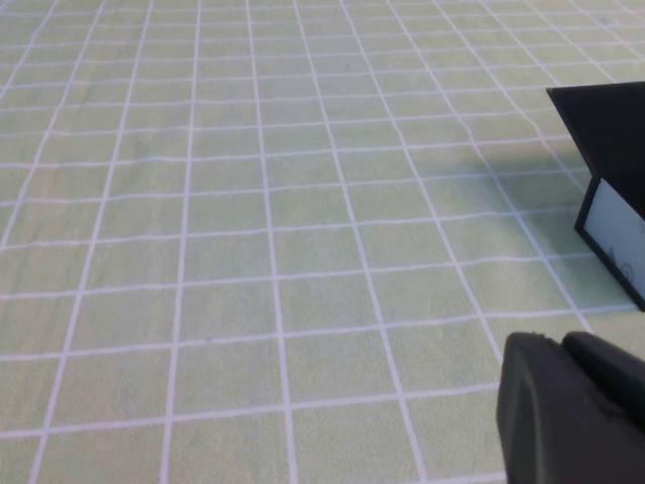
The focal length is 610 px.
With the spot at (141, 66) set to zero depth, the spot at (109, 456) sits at -11.1 inches.
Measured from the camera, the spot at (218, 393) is 10.2 inches away.
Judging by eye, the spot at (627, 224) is 11.9 inches from the camera.
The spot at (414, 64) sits 20.3 inches from the camera.
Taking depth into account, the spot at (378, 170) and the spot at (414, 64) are 6.7 inches apart.
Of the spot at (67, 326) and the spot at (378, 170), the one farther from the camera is the spot at (378, 170).
